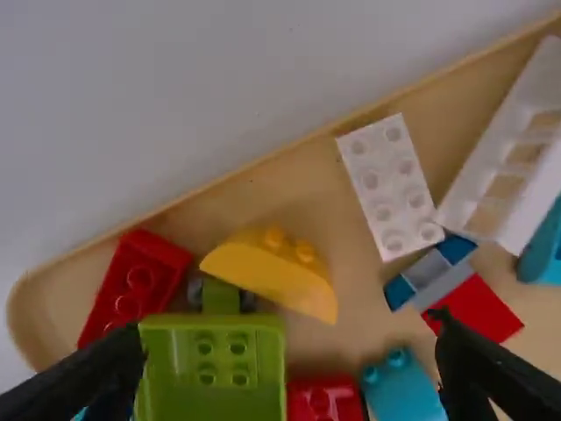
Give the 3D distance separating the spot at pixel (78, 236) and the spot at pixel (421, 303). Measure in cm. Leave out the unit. 18.3
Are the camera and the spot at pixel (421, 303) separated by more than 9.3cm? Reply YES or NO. YES
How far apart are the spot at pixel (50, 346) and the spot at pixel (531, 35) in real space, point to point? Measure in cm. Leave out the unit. 29.6
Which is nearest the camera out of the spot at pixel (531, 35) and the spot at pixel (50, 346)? spot at pixel (531, 35)
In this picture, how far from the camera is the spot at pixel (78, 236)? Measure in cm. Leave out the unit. 18.7
